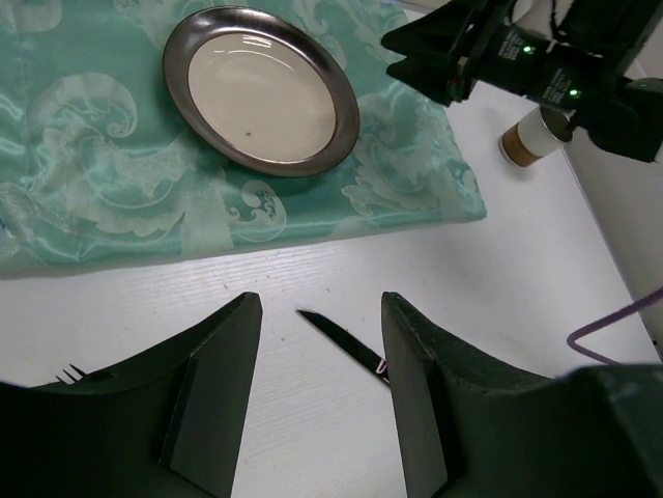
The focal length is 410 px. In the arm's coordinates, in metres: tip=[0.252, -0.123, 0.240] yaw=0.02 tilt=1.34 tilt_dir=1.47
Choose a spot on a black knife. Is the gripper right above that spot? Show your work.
Black knife: at (346, 341)
Where the gripper would land: (206, 375)
Error right in the image ≈ 0.135 m
Error up in the image ≈ 0.041 m
Image right, in the arm's axes = (cos(yaw), sin(yaw)) = (cos(0.02), sin(0.02)) = (1.000, 0.020)
Image up, in the arm's axes = (-sin(yaw), cos(yaw)) = (-0.020, 1.000)
Move = error right × image right + error up × image up = 0.135 × (1.000, 0.020) + 0.041 × (-0.020, 1.000) = (0.134, 0.044) m
Goal = tip + move = (0.252, -0.123) + (0.134, 0.044) = (0.386, -0.079) m
Length of the move = √(0.134² + 0.044²) = 0.141 m
Lined up (within 0.02 m)? 0.141 ≥ 0.02, so no
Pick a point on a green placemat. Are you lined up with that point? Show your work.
Green placemat: at (109, 178)
Where the gripper would land: (206, 375)
Error right in the image ≈ -0.105 m
Error up in the image ≈ 0.159 m
Image right, in the arm's axes = (cos(yaw), sin(yaw)) = (cos(0.02), sin(0.02)) = (1.000, 0.020)
Image up, in the arm's axes = (-sin(yaw), cos(yaw)) = (-0.020, 1.000)
Move = error right × image right + error up × image up = -0.105 × (1.000, 0.020) + 0.159 × (-0.020, 1.000) = (-0.108, 0.157) m
Goal = tip + move = (0.252, -0.123) + (-0.108, 0.157) = (0.144, 0.034) m
Length of the move = √((-0.108)² + 0.157²) = 0.191 m
Lined up (within 0.02 m)? 0.191 ≥ 0.02, so no
